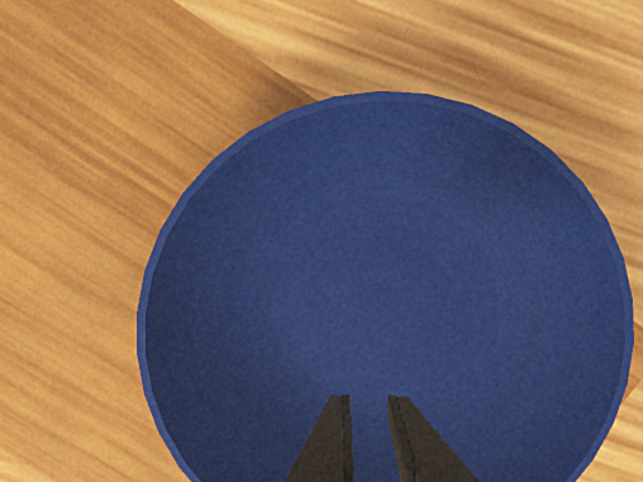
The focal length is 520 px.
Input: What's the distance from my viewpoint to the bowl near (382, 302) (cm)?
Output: 21.2 centimeters
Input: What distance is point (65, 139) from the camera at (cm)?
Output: 21.2 centimeters
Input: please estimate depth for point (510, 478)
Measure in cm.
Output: 19.5 centimeters
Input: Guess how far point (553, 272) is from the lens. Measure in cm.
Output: 19.3 centimeters
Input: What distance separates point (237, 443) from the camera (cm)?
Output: 20.3 centimeters
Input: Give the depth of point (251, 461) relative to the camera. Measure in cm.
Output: 20.2 centimeters
